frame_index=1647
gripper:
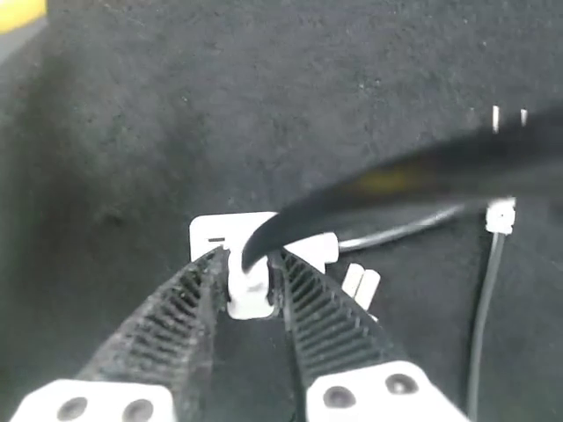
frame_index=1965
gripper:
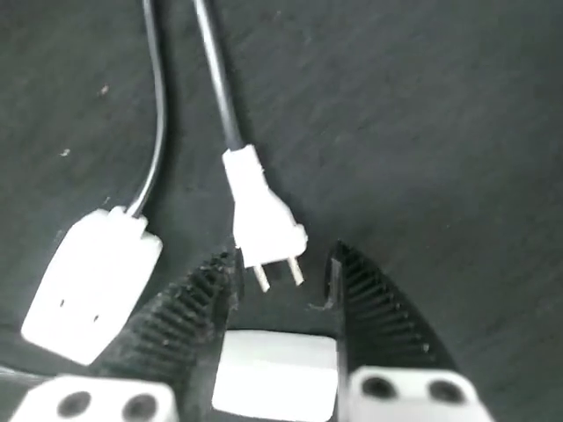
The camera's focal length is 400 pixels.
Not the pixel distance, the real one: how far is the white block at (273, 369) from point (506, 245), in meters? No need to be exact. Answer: 0.10
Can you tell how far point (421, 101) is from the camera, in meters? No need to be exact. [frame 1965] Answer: 0.12
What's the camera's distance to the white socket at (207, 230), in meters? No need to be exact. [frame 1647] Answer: 0.15
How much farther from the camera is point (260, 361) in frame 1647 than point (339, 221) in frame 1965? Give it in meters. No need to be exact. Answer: 0.02
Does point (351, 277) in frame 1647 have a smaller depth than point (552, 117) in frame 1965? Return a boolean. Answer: false
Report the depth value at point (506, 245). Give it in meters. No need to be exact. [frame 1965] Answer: 0.14
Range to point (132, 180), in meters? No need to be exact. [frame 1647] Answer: 0.16
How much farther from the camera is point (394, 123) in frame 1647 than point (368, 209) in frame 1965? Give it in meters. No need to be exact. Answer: 0.04
